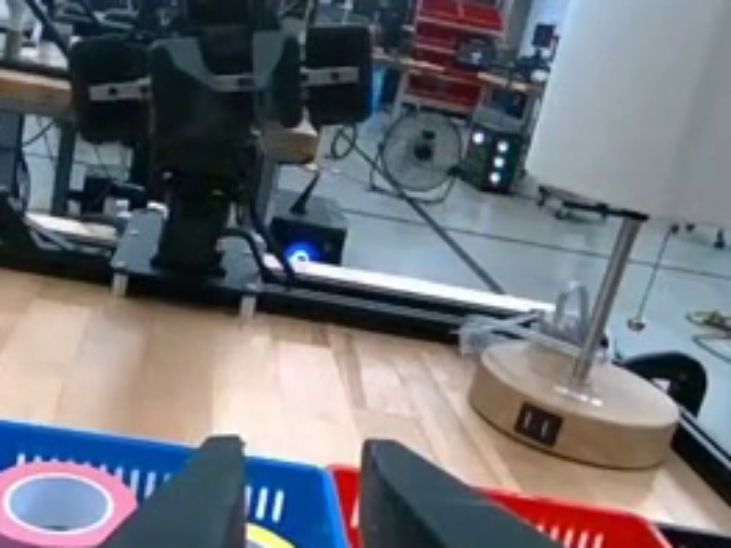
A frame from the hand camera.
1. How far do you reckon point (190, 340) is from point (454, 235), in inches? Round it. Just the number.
141
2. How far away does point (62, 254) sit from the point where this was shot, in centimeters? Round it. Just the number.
72
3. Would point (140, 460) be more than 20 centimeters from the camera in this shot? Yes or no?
yes
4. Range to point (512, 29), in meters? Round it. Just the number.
4.56
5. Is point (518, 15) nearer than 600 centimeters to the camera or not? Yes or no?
yes
